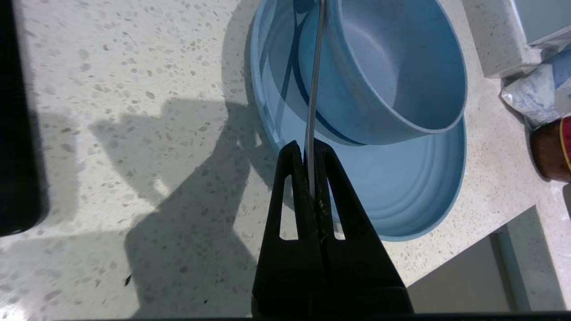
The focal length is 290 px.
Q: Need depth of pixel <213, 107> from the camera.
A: Around 0.161 metres.
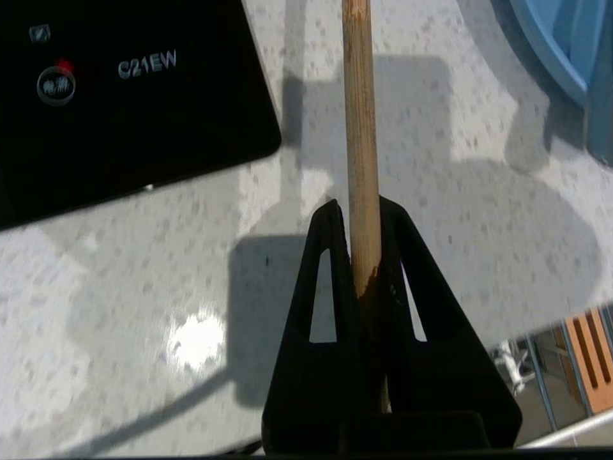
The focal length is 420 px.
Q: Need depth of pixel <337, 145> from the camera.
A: Around 0.165 metres.
